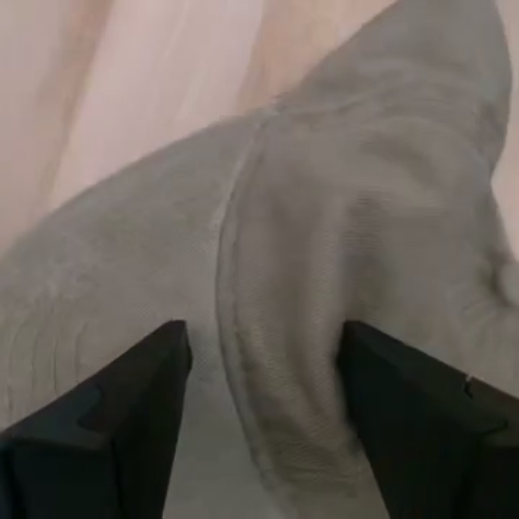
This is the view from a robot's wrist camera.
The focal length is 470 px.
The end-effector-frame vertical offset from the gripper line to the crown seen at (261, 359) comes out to 0.005 m down.
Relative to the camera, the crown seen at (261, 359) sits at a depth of 0.113 m.
